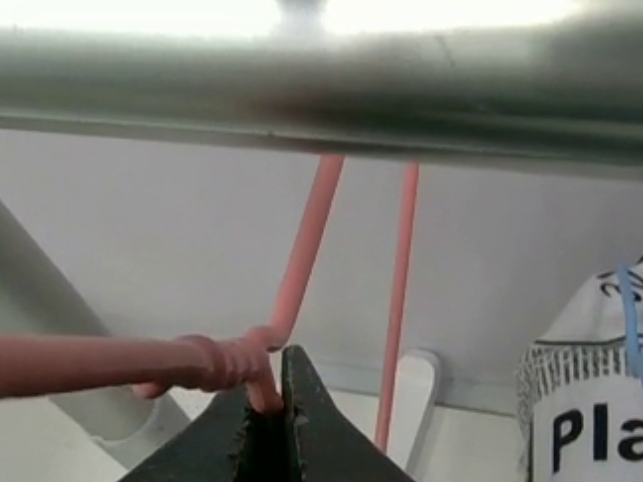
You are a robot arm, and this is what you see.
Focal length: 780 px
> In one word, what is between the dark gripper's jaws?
Cord
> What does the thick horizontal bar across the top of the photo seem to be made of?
It seems to be made of shiny metal.
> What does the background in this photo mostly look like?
Plain, pale grey surface
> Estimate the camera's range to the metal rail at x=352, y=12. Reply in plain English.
About 0.065 m.
